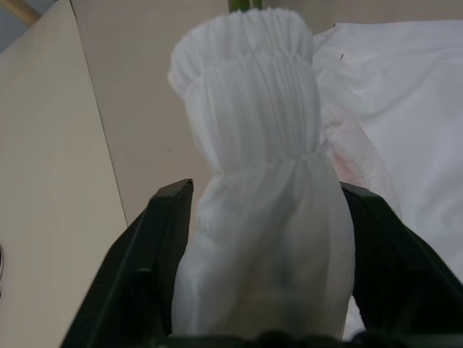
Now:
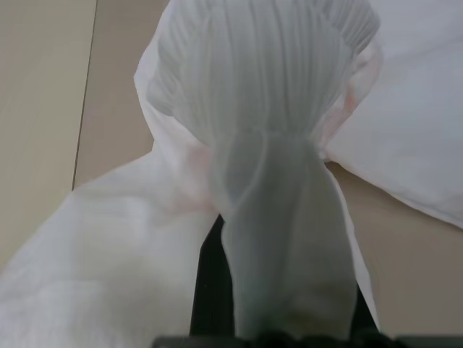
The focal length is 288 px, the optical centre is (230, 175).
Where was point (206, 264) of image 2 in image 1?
on the gripper
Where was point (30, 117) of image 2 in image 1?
[88, 266]
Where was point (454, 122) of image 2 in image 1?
[417, 157]
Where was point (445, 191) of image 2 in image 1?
[434, 217]
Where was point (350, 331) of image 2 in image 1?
on the gripper
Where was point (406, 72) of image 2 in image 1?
[364, 129]
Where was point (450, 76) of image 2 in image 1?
[398, 120]
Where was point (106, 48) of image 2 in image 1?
[126, 187]
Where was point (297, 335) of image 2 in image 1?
on the gripper
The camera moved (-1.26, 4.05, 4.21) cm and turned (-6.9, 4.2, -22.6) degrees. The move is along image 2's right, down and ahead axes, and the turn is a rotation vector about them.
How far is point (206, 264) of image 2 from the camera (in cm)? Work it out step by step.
Same point in image 1: it moves with the camera, so can't triangulate
Estimated depth ≈ 7.5 cm
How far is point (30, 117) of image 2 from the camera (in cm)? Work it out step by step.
Same point in image 1: (88, 266)
Lens distortion: small
Without the rotation = (88, 266) rotated by (6.9, -4.2, 22.6) degrees = (46, 167)
Shift in y = 167 - 117 = 50 px
Pixels from centre = 167 - 175 = -8 px
Depth = (focal length · move down - pixels from centre · move ahead) / shift = (288 · 4.05 - (-8) · 4.21) / 50 = (1166.4 - (-33.68)) / 50 = 1200.08 / 50 = 24.0 cm
